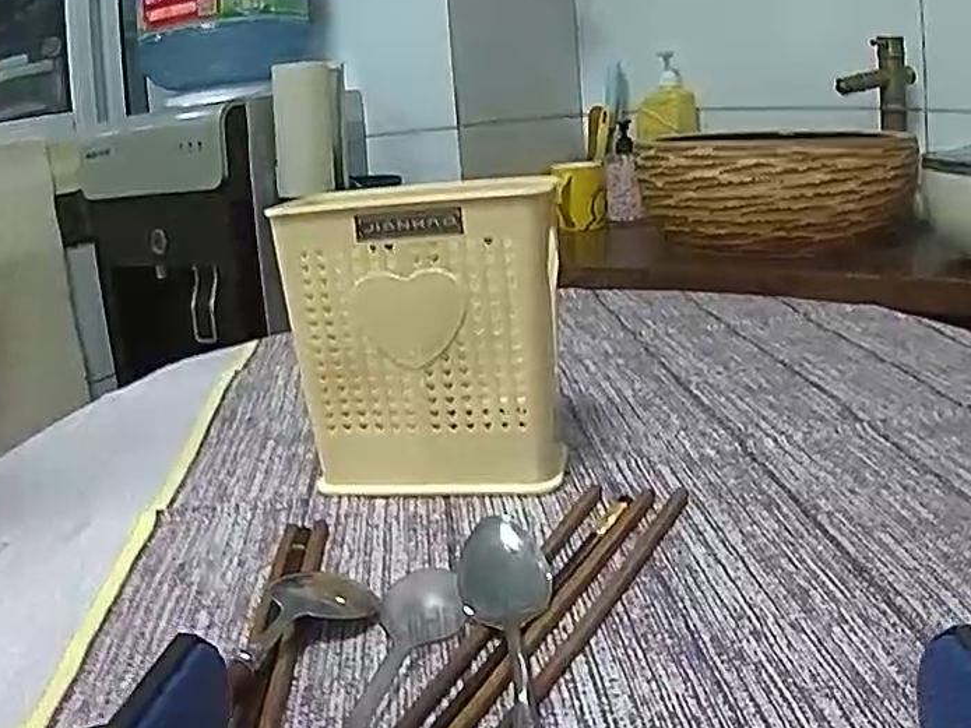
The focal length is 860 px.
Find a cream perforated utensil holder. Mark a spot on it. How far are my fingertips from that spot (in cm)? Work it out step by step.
Where the fingertips would meet: pixel (577, 629), depth ~ 12.9 cm
Cream perforated utensil holder: pixel (417, 292), depth ~ 40.8 cm
Forward = object depth - fingertip depth = 40.8 - 12.9 = 27.9 cm
Right of the fingertips ~ -7.5 cm
Down from the fingertips ~ -8.4 cm
Straight-line distance = sqrt(forward**2 + right**2 + down**2) = sqrt(27.9**2 + (-7.5)**2 + (-8.4)**2) = 30.1 cm
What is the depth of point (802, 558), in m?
0.36
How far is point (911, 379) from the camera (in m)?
0.57
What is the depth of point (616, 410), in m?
0.55
